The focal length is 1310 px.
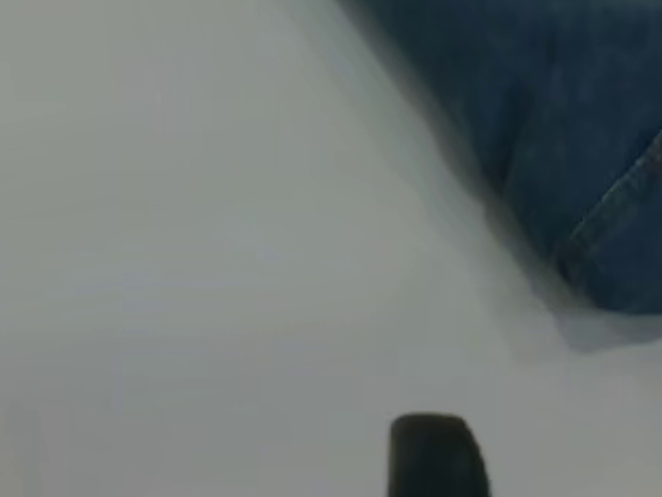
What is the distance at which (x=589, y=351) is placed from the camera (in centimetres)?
47.9

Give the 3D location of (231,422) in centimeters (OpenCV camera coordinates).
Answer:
(-3.4, 5.9, 44.4)

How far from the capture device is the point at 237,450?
44.0 centimetres

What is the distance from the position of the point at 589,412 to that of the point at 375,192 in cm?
11.1

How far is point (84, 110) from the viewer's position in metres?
0.491

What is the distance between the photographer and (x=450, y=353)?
1.540ft

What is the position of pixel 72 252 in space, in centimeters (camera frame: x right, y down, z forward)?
(-9.2, 0.2, 46.3)

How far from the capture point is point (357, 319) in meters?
0.470

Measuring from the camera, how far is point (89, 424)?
435mm

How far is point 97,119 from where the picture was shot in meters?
0.491

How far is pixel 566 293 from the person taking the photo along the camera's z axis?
0.489m

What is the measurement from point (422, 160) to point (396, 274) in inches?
2.01

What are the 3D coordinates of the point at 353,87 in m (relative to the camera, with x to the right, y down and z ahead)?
(0.009, -0.064, 0.516)

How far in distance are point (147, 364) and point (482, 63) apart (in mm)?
179

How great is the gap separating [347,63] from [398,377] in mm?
134

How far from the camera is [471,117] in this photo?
508mm

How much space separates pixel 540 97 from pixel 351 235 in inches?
3.75
